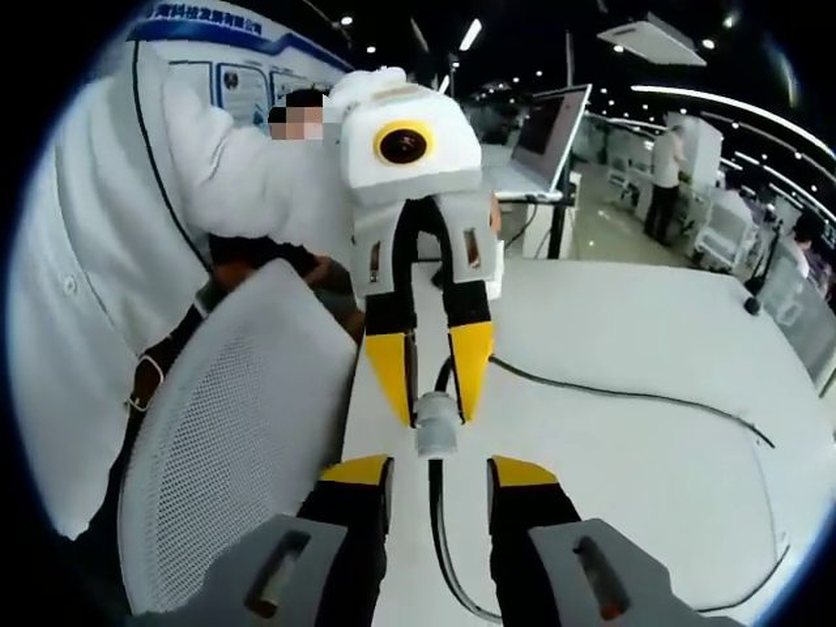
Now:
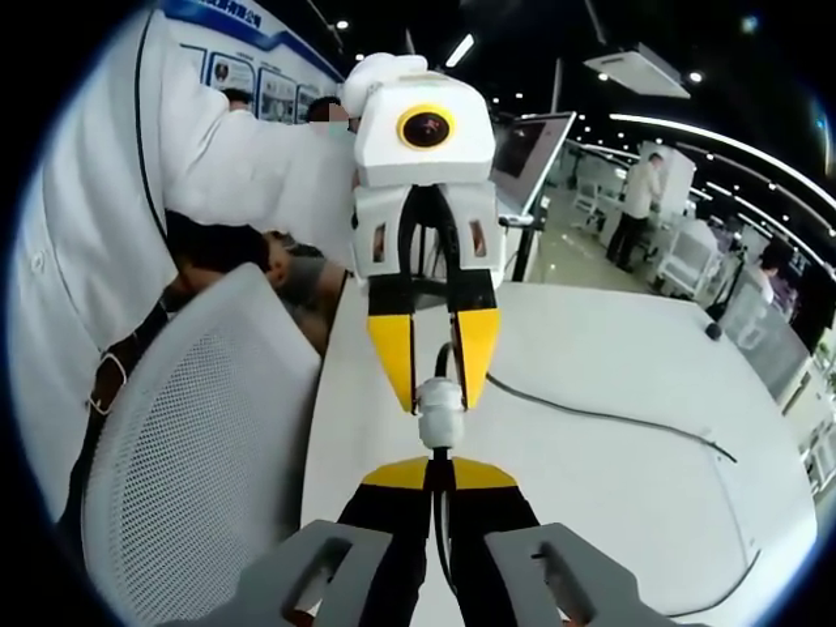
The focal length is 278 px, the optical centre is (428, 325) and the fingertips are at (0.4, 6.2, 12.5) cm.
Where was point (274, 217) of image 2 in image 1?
[286, 230]
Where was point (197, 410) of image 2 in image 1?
[234, 402]
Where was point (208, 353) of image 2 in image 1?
[243, 349]
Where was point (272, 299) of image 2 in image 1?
[305, 294]
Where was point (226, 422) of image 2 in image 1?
[263, 411]
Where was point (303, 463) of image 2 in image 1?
[340, 450]
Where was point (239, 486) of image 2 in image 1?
[278, 472]
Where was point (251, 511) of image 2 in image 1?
[288, 496]
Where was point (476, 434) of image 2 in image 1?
[504, 424]
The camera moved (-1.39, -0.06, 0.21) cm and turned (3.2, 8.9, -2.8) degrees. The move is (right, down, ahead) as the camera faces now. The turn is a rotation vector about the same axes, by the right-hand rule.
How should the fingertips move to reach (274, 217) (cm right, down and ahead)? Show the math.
In image 1: (286, 230)
Lens distortion: too large to triangulate
Estimated depth: about 22.9 cm
Right of the camera: about -15.1 cm
Down from the camera: about -10.6 cm
Offset = (right, down, depth) - fingertips = (-15.1, -10.6, 22.9) - (0.4, 6.2, 12.5) = (-15.5, -16.8, 10.4) cm
Between the fingers? no
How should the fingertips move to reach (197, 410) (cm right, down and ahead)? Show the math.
In image 1: (234, 402)
Lens distortion: too large to triangulate
Estimated depth: about 17.3 cm
Right of the camera: about -20.3 cm
Down from the camera: about 7.5 cm
Offset = (right, down, depth) - fingertips = (-20.3, 7.5, 17.3) - (0.4, 6.2, 12.5) = (-20.7, 1.3, 4.8) cm
Between the fingers? no
